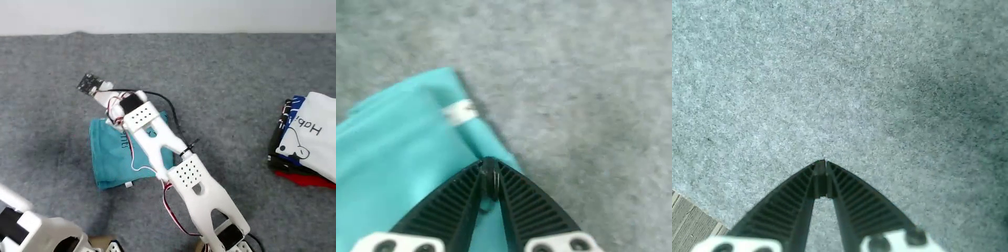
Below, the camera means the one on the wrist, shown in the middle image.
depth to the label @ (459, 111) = 0.12 metres
